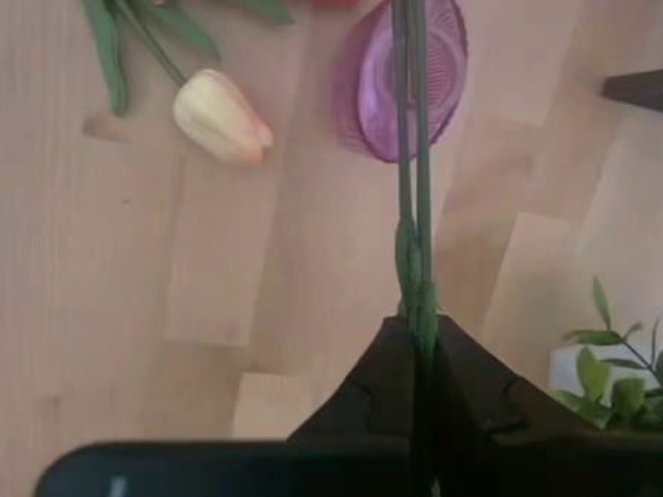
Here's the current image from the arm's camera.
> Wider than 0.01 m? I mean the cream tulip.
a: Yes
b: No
a
